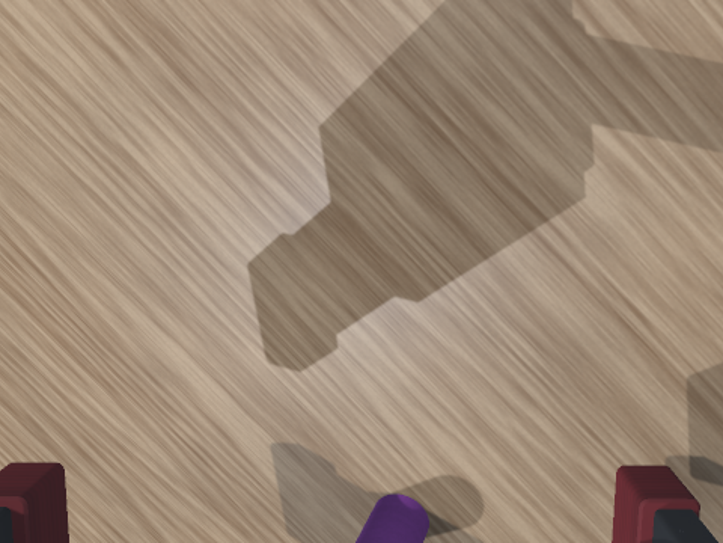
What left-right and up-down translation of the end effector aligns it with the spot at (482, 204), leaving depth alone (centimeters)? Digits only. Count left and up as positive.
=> (-2.7, 5.8)
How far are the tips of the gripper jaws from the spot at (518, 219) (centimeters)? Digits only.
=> 6.8
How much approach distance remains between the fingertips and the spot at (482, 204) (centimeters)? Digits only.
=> 2.3
